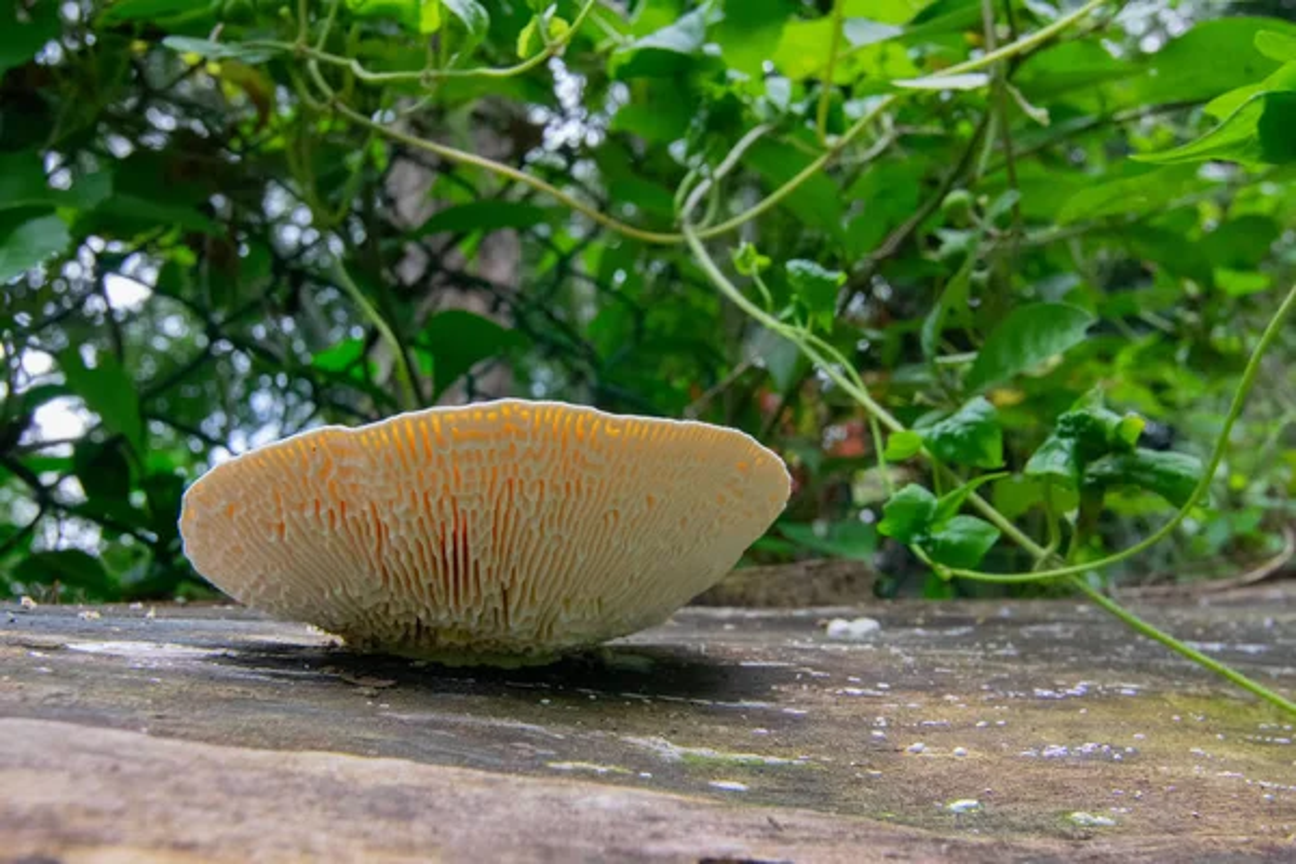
In this picture, how far from the camera is the mushroom? [mm] A rough figure will do. Return JSON.

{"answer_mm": 247}

What's the spatial distance between the mushroom at (x=482, y=525) and pixel (x=387, y=506)? [mm] A rough figure will do. Return JSON.

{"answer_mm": 16}

Pixel (x=294, y=493) from pixel (x=487, y=564), distance? [mm] A rough figure will do. Return JSON.

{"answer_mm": 33}

